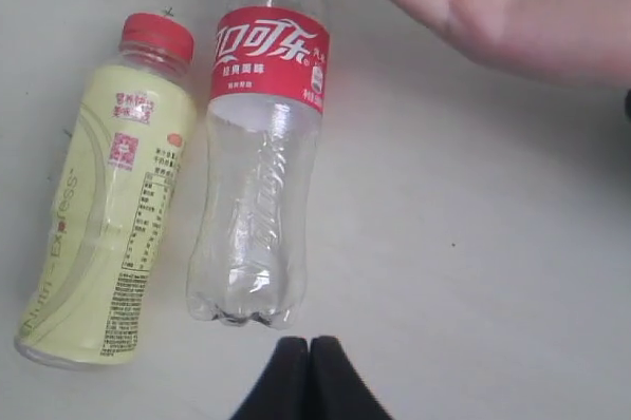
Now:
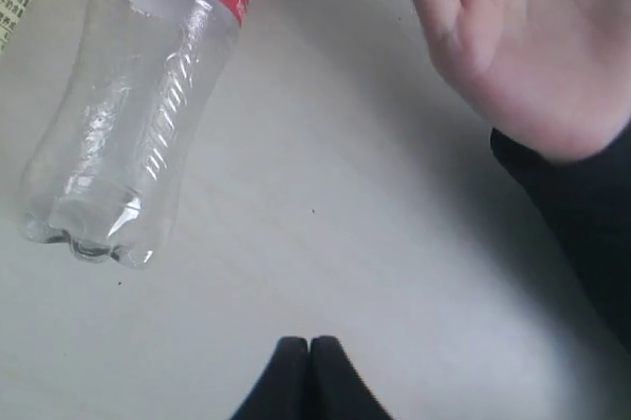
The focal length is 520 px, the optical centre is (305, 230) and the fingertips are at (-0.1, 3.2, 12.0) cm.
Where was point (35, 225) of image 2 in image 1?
[204, 308]
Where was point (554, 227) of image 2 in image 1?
out of view
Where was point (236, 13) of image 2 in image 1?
[307, 101]
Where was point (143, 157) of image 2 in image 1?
[261, 236]
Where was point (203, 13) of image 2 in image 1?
[283, 115]
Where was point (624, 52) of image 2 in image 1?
out of view
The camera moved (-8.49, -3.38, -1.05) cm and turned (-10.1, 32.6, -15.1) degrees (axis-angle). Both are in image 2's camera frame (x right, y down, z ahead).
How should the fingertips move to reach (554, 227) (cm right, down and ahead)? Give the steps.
Same point in image 1: out of view, so can't triangulate
Depth by eye ≈ 27.8 cm
Right of the camera = (x - centre x) * depth / focal length = (554 - 305) * 27.8 / 520 = 13.3 cm
Down from the camera = (y - centre y) * depth / focal length = (227 - 230) * 27.8 / 520 = -0.2 cm
From the fingertips = (right, down, depth) - fingertips = (13.3, -0.2, 27.8) - (-0.1, 3.2, 12.0) = (13.4, -3.4, 15.8) cm
Would the fingertips close on that exact spot? no
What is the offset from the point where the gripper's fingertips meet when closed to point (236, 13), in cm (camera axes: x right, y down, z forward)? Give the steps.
Same point in image 1: (307, 101)
Lens distortion: small
Without the rotation = (307, 101) rotated by (10.1, -32.6, 15.1) degrees = (28, -74)
Disparity in x = 28 - 236 = -208 px
Pixels from centre = 28 - 305 = -277 px
Depth = (focal length * move right - pixels from centre * move ahead) / disparity = (520 * (-8.49) - (-277) * (-1.05)) / (-208) = (-4414.8 - 290.85) / (-208) = -4705.65 / (-208) = 22.6 cm
Right of the camera = (x - centre x) * depth / focal length = (236 - 305) * 22.6 / 520 = -3.0 cm
Down from the camera = (y - centre y) * depth / focal length = (13 - 230) * 22.6 / 520 = -9.4 cm
From the fingertips = (right, down, depth) - fingertips = (-3.0, -9.4, 22.6) - (-0.1, 3.2, 12.0) = (-2.9, -12.6, 10.6) cm
Would the fingertips close on that exact spot? no
